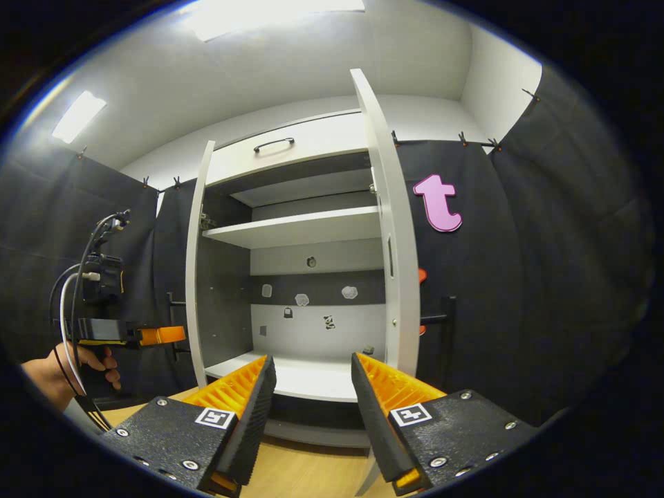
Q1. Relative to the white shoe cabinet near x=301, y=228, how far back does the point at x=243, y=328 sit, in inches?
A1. 6.4 in

